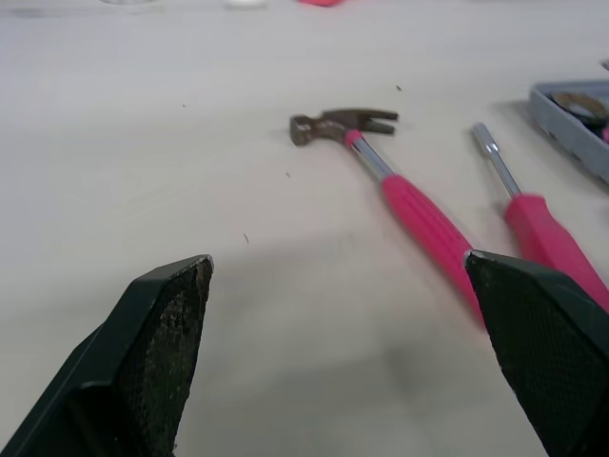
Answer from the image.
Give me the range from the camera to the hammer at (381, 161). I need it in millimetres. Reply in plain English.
The depth is 226 millimeters.
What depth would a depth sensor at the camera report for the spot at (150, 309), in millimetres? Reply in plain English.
About 67 millimeters from the camera.
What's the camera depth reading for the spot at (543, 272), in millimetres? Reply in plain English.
That's 77 millimeters.
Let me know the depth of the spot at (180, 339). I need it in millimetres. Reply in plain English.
The camera is 79 millimeters from the spot at (180, 339).
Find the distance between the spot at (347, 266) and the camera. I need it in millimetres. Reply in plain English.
The camera is 175 millimeters from the spot at (347, 266).
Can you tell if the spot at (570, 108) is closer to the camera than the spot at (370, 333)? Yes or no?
No.
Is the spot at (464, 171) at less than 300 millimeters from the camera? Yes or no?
Yes.
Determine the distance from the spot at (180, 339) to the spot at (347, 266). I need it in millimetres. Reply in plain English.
Somewhere around 106 millimeters.
